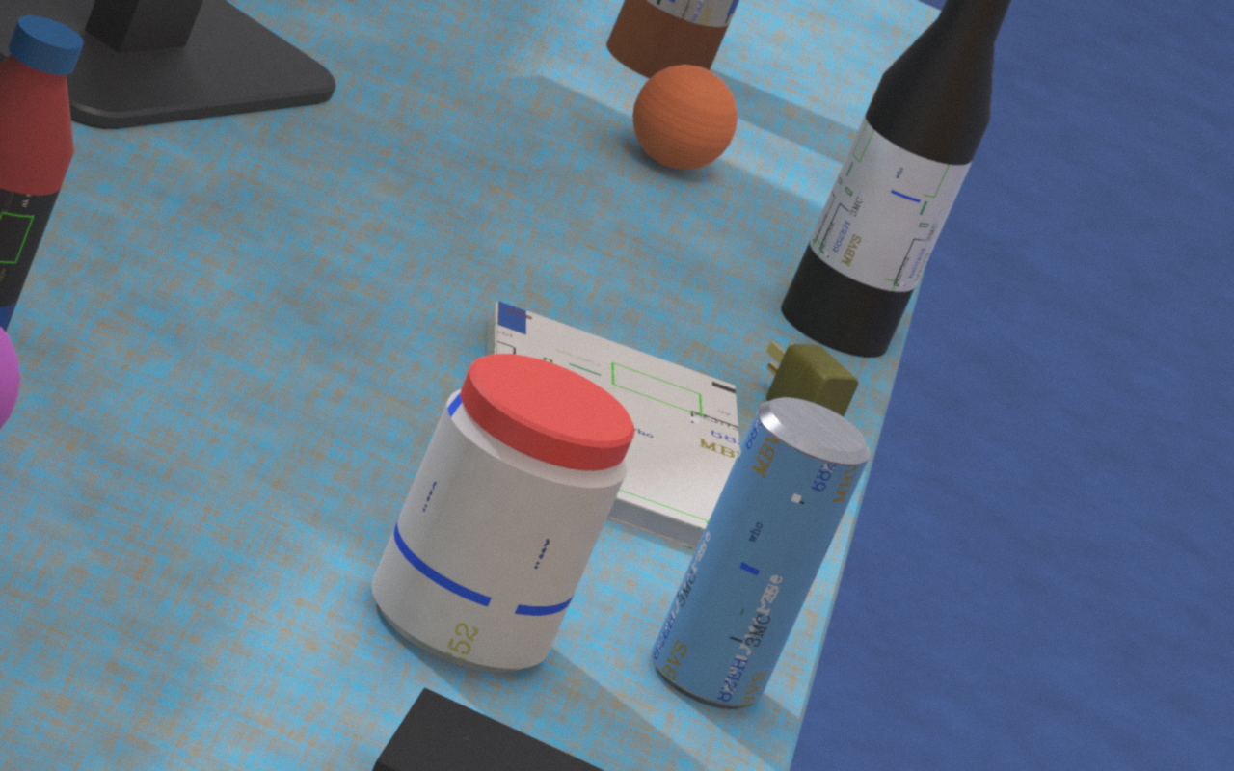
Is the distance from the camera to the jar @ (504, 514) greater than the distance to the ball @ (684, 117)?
No
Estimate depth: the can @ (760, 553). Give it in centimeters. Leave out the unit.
252
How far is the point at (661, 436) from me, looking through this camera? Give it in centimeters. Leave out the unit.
278
